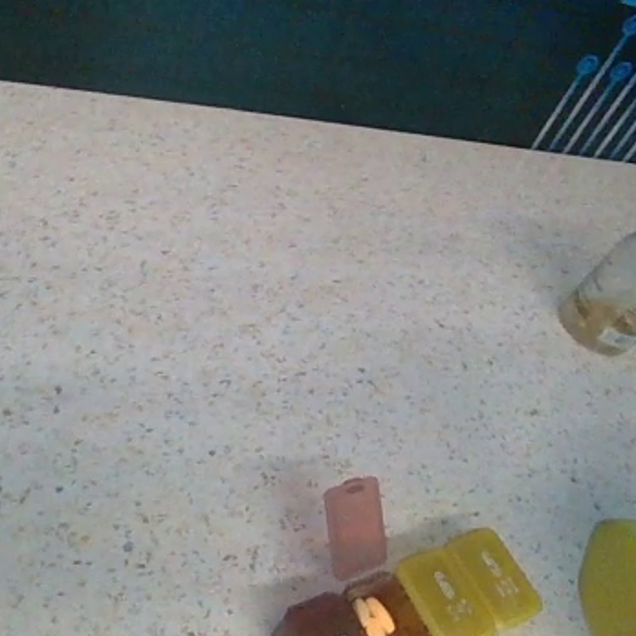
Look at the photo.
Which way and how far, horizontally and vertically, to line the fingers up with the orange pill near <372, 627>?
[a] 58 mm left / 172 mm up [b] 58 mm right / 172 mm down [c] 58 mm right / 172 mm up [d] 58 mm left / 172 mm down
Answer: b
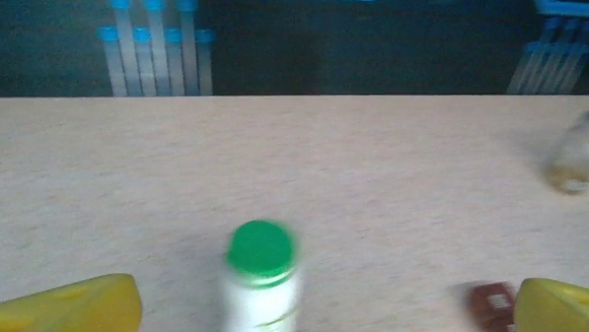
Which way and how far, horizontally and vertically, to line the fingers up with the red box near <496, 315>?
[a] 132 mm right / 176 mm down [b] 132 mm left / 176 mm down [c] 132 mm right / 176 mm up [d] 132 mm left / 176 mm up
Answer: a
